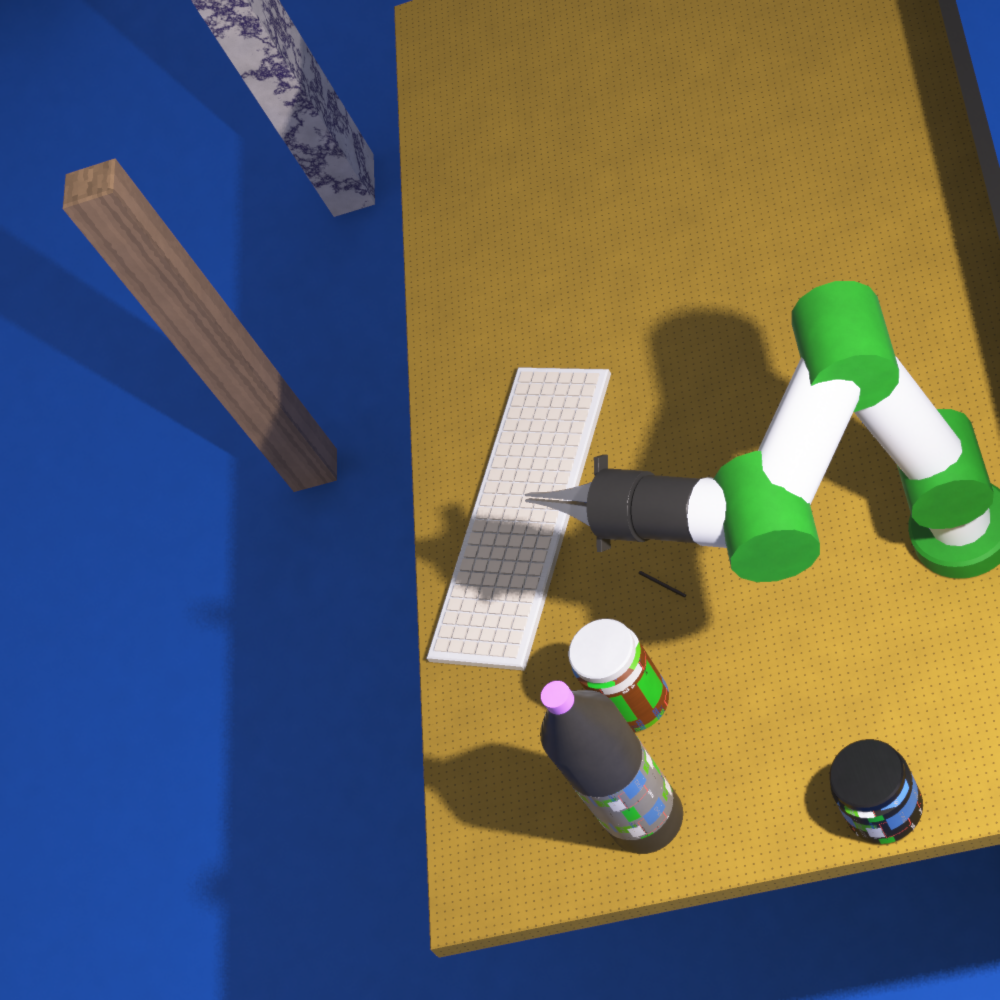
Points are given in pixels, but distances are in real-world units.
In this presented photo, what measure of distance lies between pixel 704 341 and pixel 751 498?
67.2cm

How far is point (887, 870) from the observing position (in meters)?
3.040

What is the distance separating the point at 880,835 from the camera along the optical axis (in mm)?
2231

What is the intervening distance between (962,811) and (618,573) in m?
0.532

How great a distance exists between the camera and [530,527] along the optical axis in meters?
2.626

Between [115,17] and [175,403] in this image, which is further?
[115,17]

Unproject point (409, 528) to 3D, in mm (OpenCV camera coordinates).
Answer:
(-159, 50, 3690)

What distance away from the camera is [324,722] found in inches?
139.15

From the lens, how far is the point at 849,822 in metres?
2.240

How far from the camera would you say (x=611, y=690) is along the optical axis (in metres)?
2.347

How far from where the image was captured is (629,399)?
269.9 centimetres

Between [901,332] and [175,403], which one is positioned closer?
[901,332]

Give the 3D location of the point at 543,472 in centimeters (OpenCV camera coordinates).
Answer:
(5.5, -3.5, 266.8)

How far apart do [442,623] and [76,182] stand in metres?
1.048

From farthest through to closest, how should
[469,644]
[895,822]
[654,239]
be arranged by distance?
[654,239] > [469,644] > [895,822]

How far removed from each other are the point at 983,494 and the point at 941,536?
0.375ft

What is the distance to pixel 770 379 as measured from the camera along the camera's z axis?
263.6 cm
